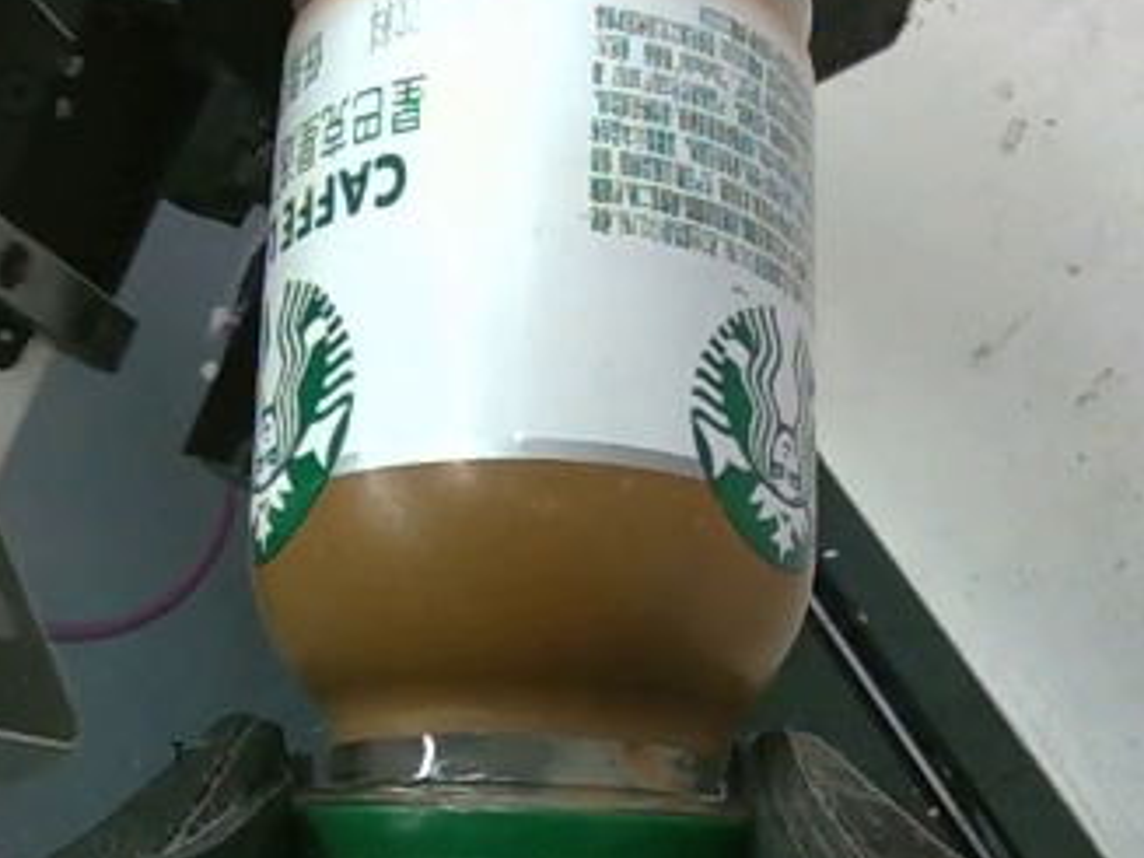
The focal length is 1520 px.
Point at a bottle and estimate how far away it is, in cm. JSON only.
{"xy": [533, 443], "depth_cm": 11.8}
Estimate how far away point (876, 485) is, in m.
0.48
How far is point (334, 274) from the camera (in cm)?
12.7
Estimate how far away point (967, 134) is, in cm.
48.5
